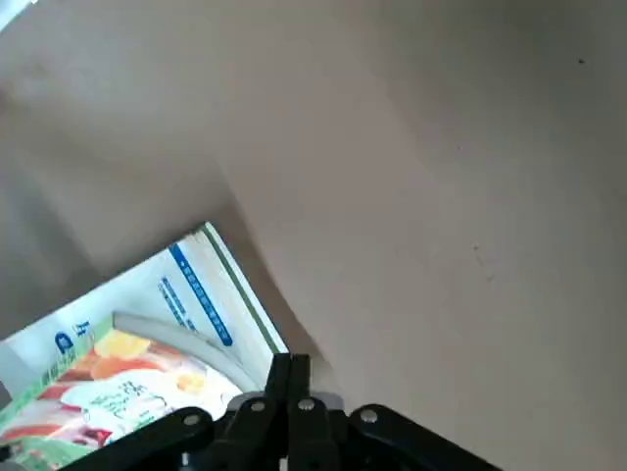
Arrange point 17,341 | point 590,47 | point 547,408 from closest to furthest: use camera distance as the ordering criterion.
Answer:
1. point 590,47
2. point 547,408
3. point 17,341

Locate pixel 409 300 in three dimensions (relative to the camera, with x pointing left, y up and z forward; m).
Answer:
(-0.080, -0.054, 0.323)

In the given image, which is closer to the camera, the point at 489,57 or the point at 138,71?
the point at 489,57

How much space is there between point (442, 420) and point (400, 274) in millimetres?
139

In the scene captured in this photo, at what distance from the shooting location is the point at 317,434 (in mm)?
93

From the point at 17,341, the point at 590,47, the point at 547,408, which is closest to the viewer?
the point at 590,47

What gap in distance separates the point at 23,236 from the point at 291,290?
10.74 inches

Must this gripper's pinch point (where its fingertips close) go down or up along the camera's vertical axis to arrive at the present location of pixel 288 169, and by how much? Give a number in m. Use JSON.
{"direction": "up", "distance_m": 0.112}

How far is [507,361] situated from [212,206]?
287 mm

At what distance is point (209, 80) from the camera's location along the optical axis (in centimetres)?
31.8

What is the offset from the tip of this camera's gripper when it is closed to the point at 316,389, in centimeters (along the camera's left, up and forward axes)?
(-1.1, -8.5, 19.4)

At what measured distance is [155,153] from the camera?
336 mm

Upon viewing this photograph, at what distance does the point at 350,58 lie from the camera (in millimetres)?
298

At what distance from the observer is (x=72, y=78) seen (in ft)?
1.11

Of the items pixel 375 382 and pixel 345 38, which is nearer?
pixel 345 38

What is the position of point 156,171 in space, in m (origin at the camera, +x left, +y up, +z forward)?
(0.142, 0.059, 0.339)

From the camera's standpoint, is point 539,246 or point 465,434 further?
point 465,434

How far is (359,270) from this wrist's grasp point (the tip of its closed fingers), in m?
0.18

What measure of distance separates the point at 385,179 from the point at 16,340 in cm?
36.0

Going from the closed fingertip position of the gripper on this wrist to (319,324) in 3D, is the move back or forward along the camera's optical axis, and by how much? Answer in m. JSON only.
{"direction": "forward", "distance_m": 0.183}

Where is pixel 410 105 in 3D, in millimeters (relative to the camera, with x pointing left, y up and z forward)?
(-76, 103, 297)

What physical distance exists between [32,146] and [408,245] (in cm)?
35.7

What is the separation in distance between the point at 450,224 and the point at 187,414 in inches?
10.10

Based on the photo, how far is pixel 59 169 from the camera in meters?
0.35

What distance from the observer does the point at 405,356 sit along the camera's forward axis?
33.1 cm

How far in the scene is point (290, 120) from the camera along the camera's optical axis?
1.027 feet

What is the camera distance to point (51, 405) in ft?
1.06
